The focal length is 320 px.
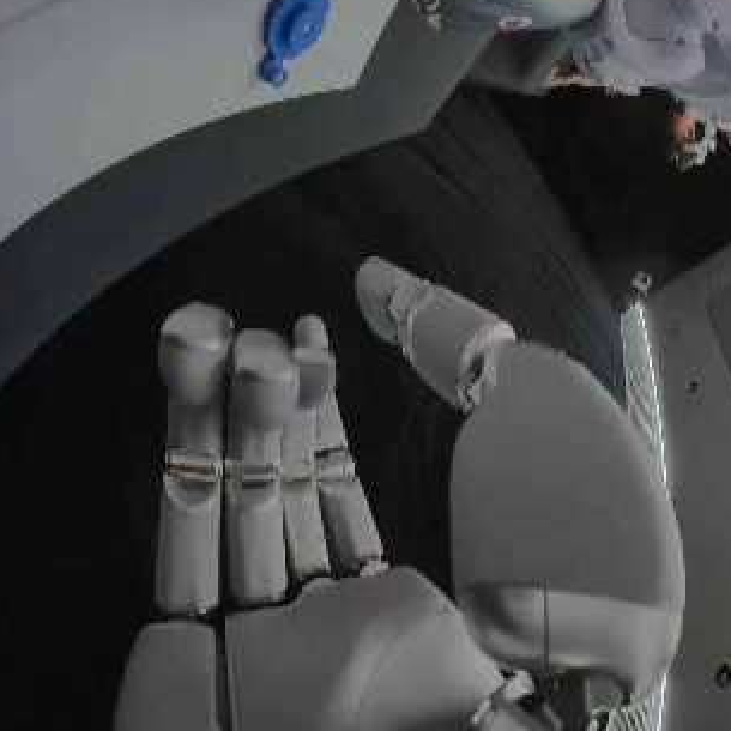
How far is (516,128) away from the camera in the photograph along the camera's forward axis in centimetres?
236.9

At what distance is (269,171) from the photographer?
373 mm

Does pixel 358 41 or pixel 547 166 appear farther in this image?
pixel 547 166

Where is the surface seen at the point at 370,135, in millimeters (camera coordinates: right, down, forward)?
(5, -337, 534)

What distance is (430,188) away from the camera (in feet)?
4.438

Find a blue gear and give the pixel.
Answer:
(293, 15)

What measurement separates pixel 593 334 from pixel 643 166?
1.473 meters

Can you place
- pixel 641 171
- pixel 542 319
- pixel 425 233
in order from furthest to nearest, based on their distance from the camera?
pixel 641 171
pixel 542 319
pixel 425 233

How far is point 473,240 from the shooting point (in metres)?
1.428

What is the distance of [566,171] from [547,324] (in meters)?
1.679

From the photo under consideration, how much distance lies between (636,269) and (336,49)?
360.8cm

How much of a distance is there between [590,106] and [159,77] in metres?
3.138

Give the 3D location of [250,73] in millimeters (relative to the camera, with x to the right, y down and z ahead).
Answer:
(-99, -197, 220)

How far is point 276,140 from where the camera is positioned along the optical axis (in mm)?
336

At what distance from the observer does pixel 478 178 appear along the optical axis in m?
1.644

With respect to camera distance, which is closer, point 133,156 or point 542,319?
point 133,156

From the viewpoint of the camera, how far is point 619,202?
2274mm

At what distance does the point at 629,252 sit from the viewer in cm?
247.2
